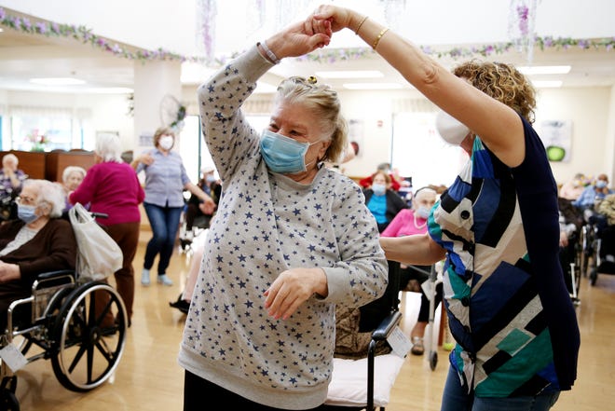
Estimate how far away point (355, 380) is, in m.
2.08
